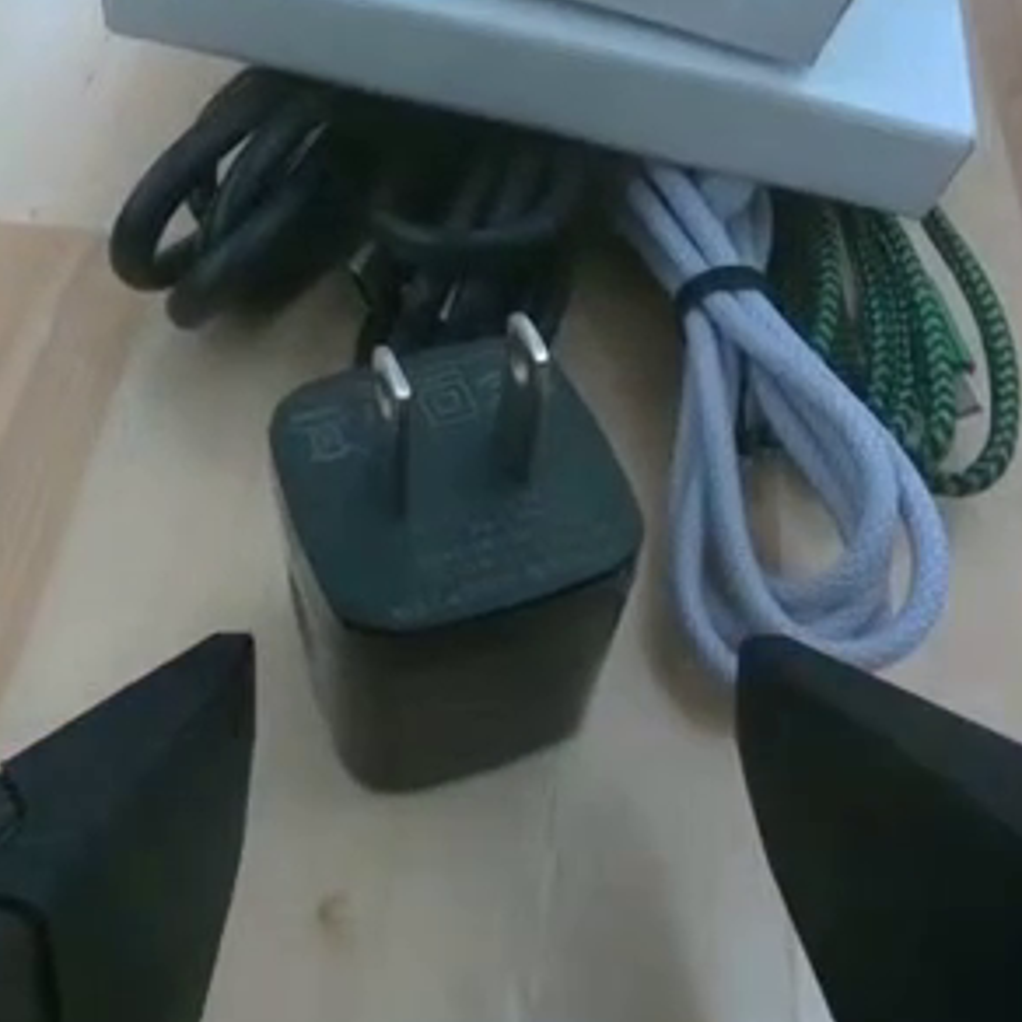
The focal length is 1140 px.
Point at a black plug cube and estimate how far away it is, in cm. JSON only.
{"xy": [463, 523], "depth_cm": 10.7}
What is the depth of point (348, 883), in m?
0.125
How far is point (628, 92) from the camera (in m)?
0.148
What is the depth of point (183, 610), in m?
0.145
